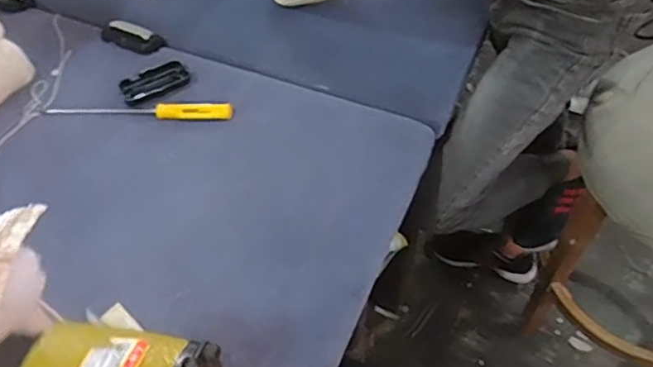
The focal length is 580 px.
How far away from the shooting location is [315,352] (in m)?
0.685

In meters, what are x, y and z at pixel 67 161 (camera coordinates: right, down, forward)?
(-0.402, -0.034, 0.890)

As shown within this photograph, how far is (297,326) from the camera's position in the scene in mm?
698

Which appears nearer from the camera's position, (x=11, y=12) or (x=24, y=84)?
(x=24, y=84)

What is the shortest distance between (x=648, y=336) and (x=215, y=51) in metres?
1.370

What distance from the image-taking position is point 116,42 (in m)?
1.019

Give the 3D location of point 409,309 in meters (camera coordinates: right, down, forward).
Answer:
(0.223, 0.340, 1.587)

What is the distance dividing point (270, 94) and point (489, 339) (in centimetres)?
98.1

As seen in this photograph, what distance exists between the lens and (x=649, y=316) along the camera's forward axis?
161.6 cm

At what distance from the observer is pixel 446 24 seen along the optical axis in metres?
1.008

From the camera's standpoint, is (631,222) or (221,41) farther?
(221,41)

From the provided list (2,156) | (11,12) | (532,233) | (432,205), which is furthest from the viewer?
(532,233)

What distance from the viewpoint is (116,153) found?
2.955 feet

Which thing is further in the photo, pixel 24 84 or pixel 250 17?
pixel 250 17

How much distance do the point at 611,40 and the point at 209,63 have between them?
640 mm

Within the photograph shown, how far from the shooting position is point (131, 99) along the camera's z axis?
0.945 m

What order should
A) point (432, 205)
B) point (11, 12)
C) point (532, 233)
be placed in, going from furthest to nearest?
point (532, 233), point (11, 12), point (432, 205)

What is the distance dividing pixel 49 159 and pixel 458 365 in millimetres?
1100

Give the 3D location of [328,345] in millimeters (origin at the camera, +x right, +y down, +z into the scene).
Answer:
(2, 190, 690)

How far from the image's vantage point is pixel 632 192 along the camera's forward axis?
0.900 m

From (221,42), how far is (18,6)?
0.435m

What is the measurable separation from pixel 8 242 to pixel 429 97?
74.7 cm

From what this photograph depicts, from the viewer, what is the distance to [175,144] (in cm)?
89.6
